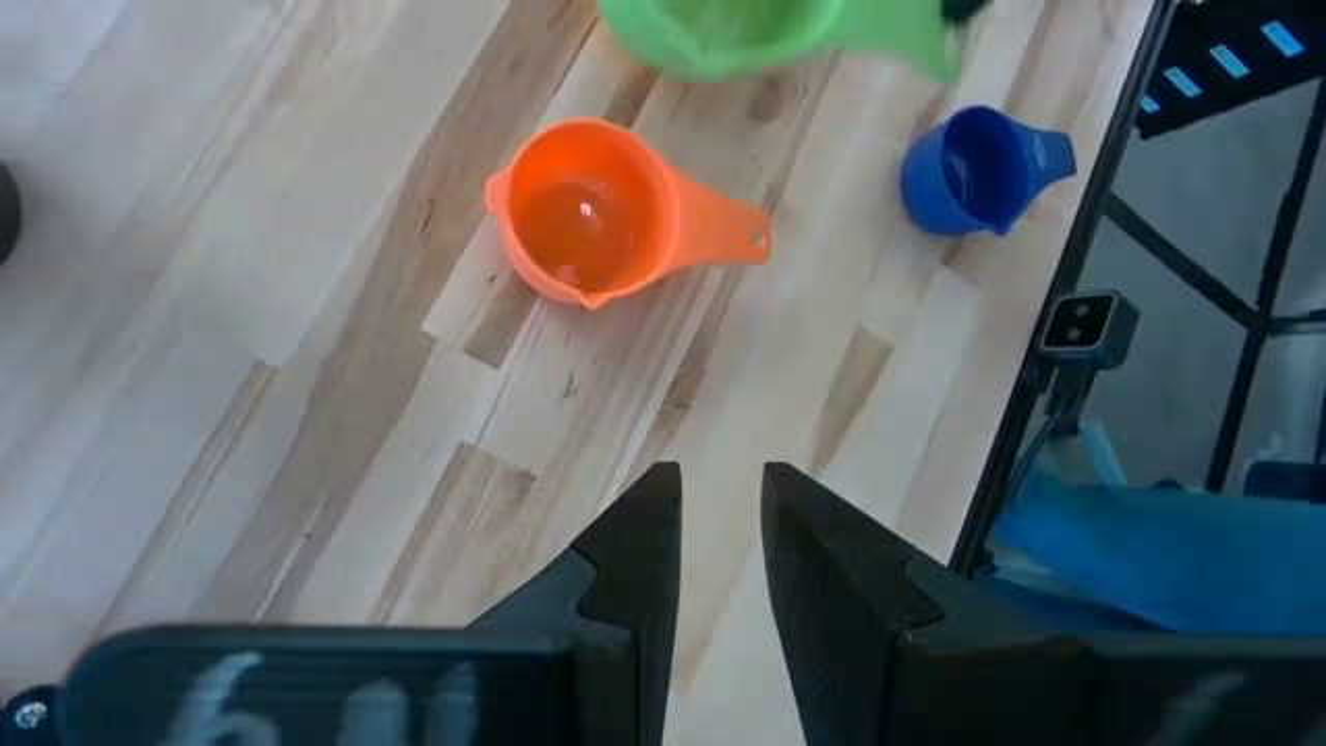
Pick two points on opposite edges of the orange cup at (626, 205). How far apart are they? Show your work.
True size: about 8.0 cm
Opposite edges: (603, 121), (647, 283)
Apparent size = sqrt((647 - 603)^2 + (283 - 121)^2) = 168 px
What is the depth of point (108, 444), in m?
0.292
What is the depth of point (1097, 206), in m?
0.506
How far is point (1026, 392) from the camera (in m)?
0.473
